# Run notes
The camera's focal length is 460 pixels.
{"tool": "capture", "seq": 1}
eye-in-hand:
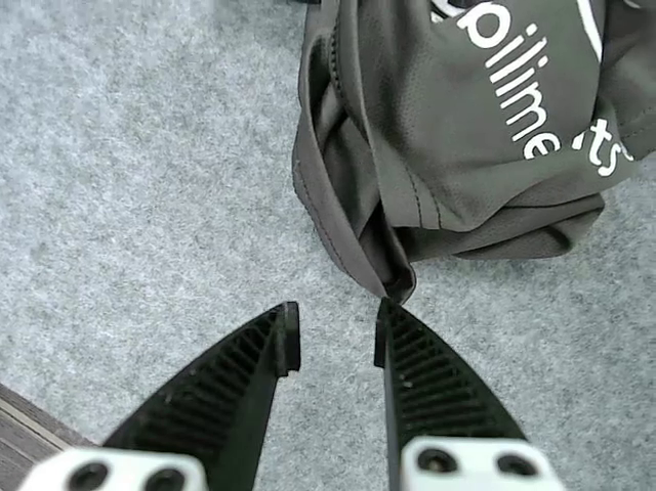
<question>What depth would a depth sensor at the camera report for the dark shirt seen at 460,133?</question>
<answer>I'd say 15.6 cm.</answer>
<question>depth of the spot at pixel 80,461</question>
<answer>About 7.2 cm.</answer>
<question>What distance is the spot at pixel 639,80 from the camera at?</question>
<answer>Approximately 18.1 cm.</answer>
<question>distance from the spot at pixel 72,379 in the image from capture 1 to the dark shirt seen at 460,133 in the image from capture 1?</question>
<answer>22.7 cm</answer>
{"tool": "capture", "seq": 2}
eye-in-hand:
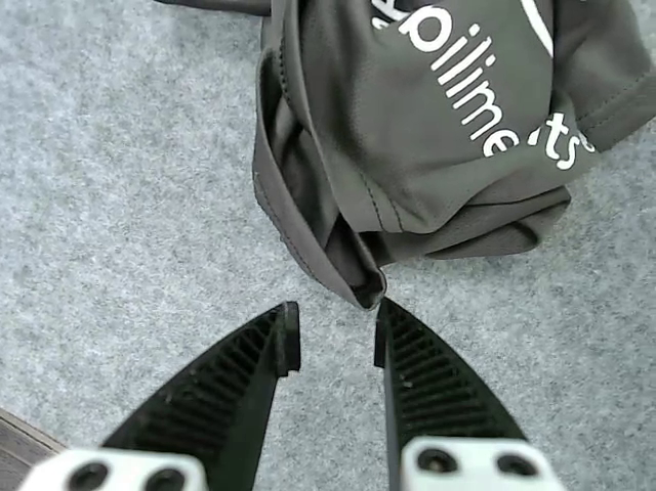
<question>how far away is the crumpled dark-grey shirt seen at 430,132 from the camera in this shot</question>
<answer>I'd estimate 15.8 cm.</answer>
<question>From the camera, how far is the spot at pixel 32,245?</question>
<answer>That's 22.7 cm.</answer>
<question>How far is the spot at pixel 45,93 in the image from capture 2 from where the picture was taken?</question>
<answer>I'd say 20.7 cm.</answer>
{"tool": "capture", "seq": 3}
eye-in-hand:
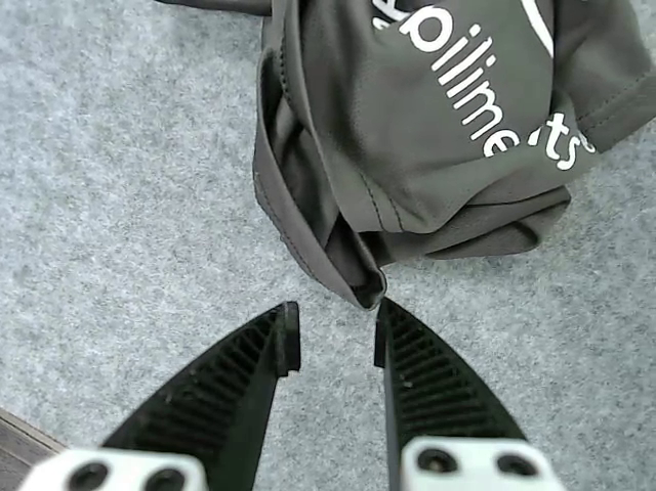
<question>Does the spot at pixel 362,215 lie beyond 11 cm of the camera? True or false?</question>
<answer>True</answer>
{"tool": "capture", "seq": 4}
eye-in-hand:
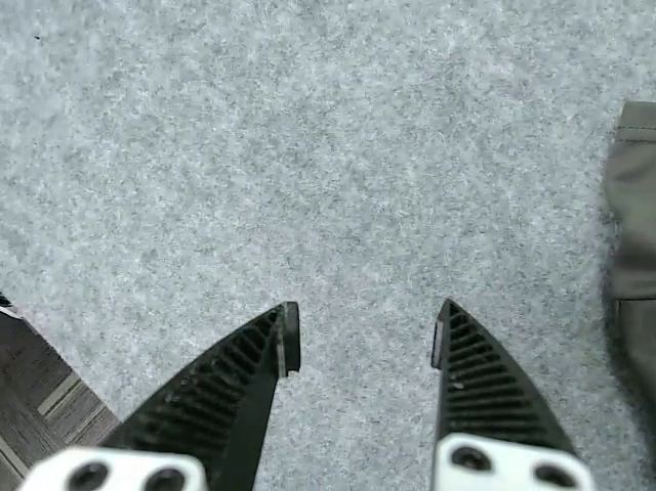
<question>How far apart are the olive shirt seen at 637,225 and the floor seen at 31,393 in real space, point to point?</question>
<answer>Looks like 135.3 cm.</answer>
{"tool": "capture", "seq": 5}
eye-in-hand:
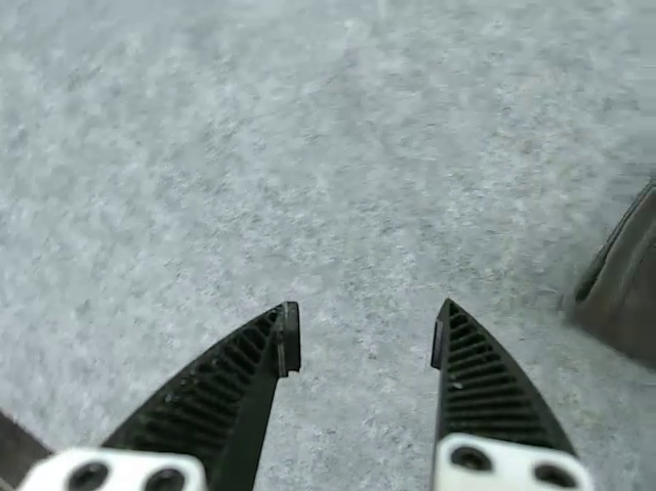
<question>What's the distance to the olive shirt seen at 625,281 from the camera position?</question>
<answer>Approximately 21.7 cm.</answer>
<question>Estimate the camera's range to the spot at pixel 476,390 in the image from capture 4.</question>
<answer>That's 9.4 cm.</answer>
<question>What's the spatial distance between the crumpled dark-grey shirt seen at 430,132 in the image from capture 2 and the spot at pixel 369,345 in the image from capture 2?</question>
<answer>Somewhere around 11.7 cm.</answer>
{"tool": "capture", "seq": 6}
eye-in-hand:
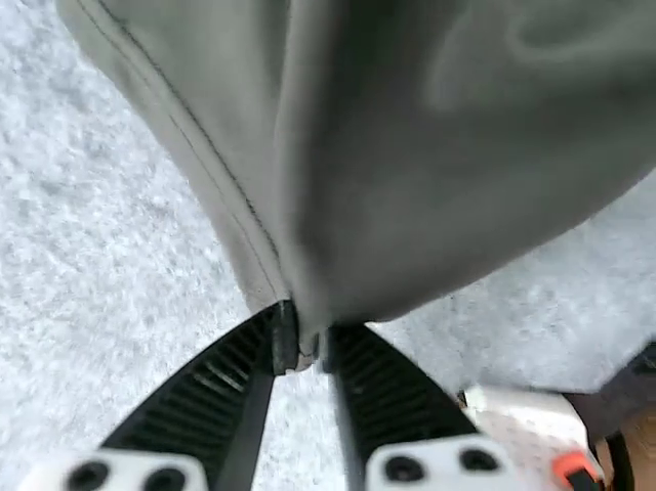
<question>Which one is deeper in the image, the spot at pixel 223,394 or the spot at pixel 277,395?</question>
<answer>The spot at pixel 277,395, it's more distant.</answer>
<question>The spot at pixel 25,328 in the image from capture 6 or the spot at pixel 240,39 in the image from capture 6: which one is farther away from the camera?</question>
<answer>It would be the spot at pixel 25,328 in the image from capture 6.</answer>
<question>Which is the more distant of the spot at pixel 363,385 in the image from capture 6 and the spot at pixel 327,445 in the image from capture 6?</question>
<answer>Farther: the spot at pixel 327,445 in the image from capture 6</answer>
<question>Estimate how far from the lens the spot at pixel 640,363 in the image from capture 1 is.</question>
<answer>It's 22.9 cm away.</answer>
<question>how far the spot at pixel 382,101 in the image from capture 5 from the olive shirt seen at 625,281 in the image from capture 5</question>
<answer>Close to 14.2 cm.</answer>
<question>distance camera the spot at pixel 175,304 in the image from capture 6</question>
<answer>About 22.9 cm.</answer>
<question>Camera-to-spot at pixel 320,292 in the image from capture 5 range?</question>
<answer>Close to 23.9 cm.</answer>
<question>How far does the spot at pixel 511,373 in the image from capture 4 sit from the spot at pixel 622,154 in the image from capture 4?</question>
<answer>Around 17.5 cm, point to point.</answer>
